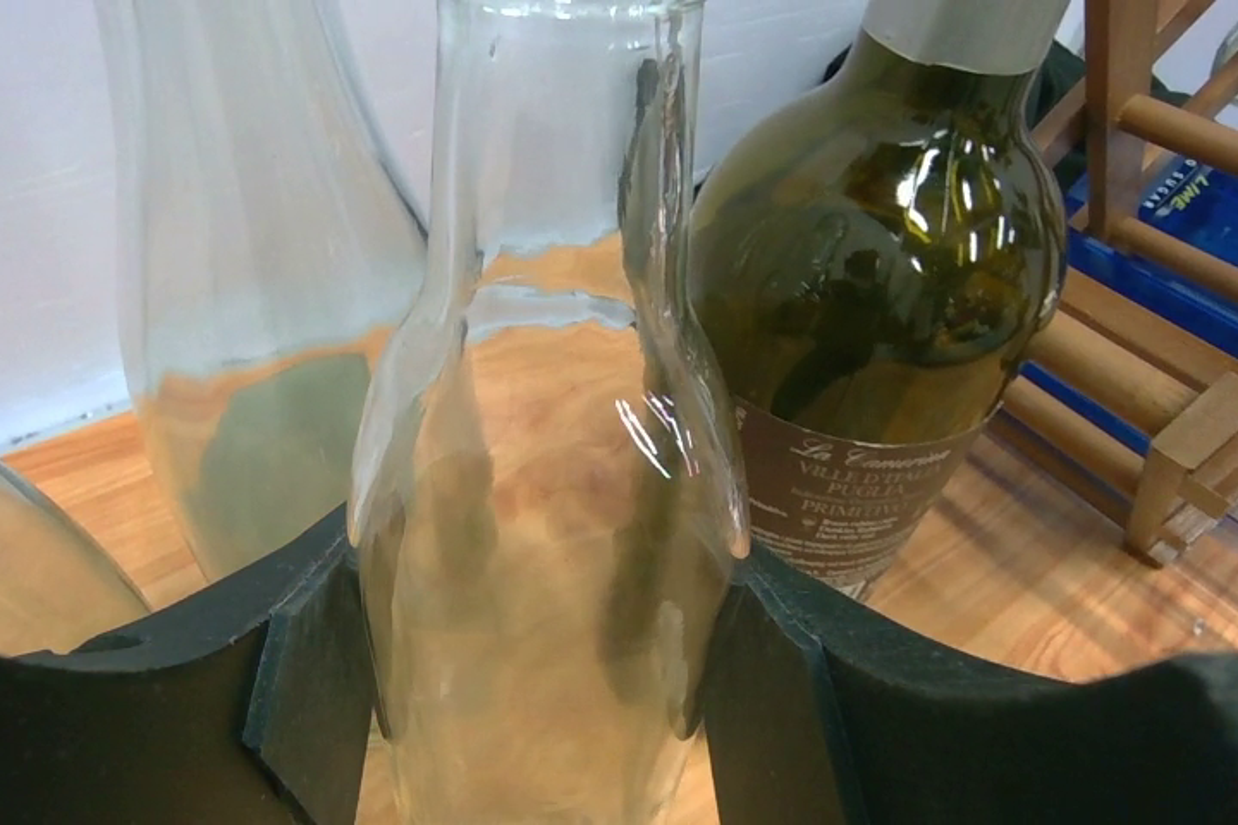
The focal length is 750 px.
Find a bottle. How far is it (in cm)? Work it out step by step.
Pixel: (877, 262)
Opposite edges: (690, 296), (1054, 301)
Apparent span = sqrt((1054 - 690)^2 + (301 - 296)^2) = 364 px
True span ≈ 6.6 cm
Depth = focal length * true span / apparent span = 750 * 6.6 / 364 = 13.6 cm
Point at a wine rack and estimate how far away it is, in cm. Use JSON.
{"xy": [1187, 394], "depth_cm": 15.4}
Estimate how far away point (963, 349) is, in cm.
13.3
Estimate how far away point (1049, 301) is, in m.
0.14
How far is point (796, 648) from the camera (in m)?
0.08
